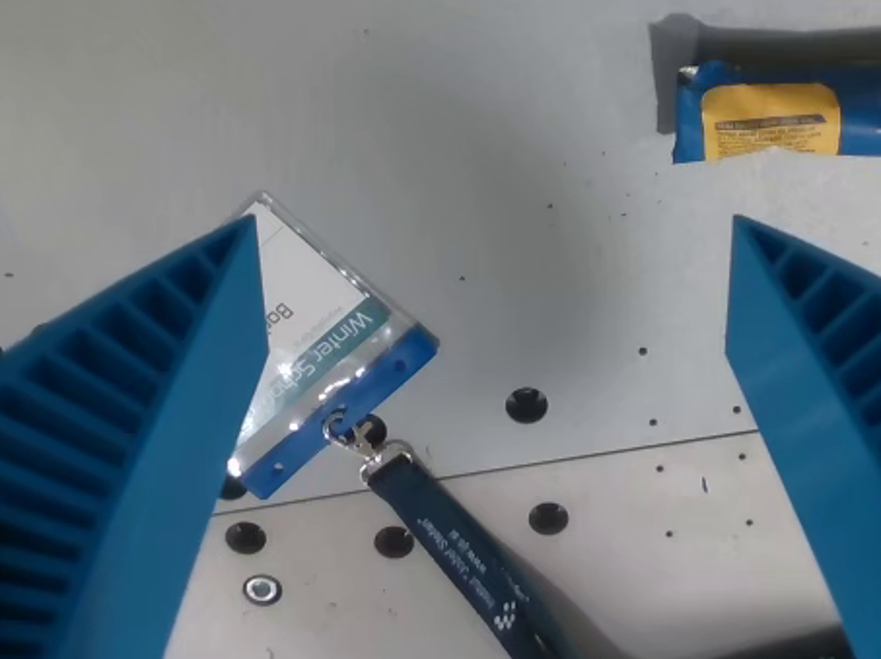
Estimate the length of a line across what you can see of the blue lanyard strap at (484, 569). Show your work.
Real span ~ 2.6 cm
Edge pixels: (460, 590), (505, 553)
Span in pixels = sqrt((505 - 460)**2 + (590 - 553)**2) = 58 px
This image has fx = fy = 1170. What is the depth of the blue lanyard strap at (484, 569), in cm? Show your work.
Depth = focal length * real span / span in pixels = 1170 * 2.6 / 58 = 52.4 cm
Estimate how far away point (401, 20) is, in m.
0.43
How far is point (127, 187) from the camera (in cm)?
45.9
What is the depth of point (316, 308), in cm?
48.2
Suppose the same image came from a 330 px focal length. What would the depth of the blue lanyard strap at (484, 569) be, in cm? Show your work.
Depth = focal length * real span / span in pixels = 330 * 2.6 / 58 = 14.8 cm
